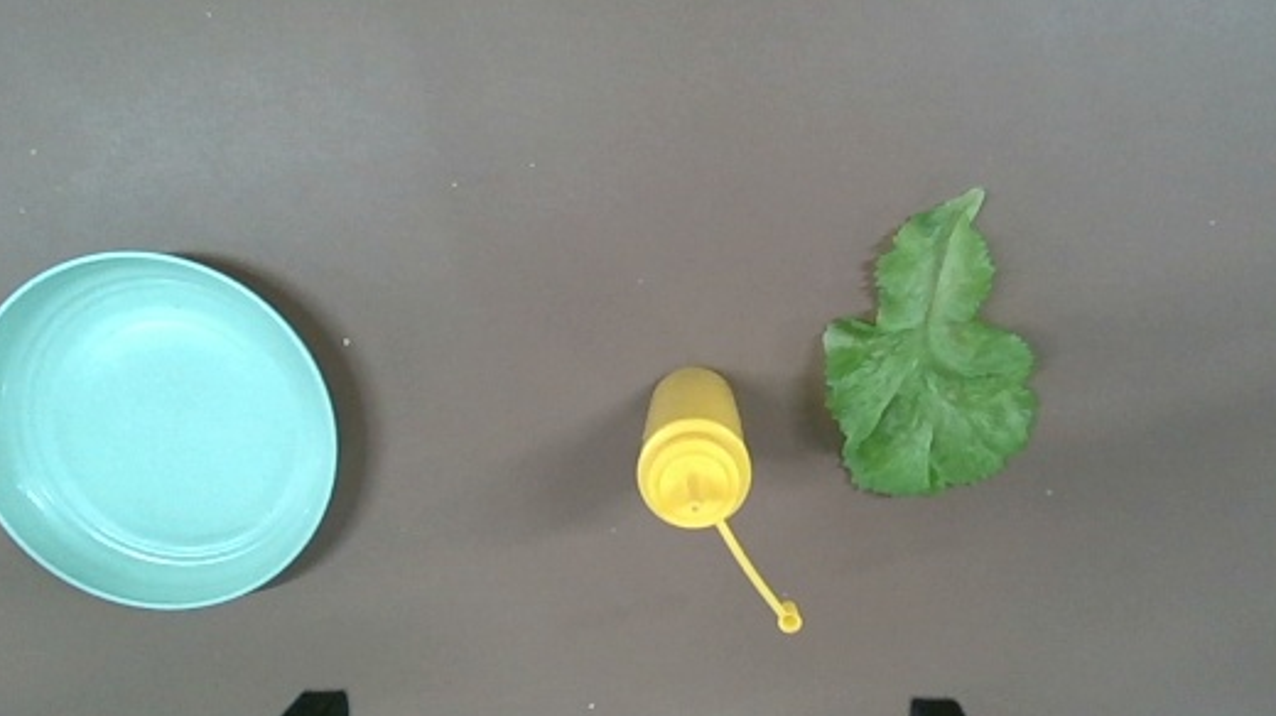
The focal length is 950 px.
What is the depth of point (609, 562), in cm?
55.0
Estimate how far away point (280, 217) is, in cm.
50.9
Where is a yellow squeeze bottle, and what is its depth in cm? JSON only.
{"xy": [698, 469], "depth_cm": 38.4}
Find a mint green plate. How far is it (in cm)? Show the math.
Location: (150, 445)
Edges: (149, 253), (149, 606)
Span in the image = 606 - 253 = 353 px
True span ≈ 19.7 cm
Depth = focal length · true span / span in the image = 950 · 19.7 / 353 = 53.0 cm
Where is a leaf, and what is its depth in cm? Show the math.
Location: (931, 400)
Edges: (890, 251), (961, 481)
Span in the image = √((961 - 890)² + (481 - 251)²) = 241 px
True span ≈ 13.7 cm
Depth = focal length · true span / span in the image = 950 · 13.7 / 241 = 54.0 cm
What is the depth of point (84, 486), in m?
0.529
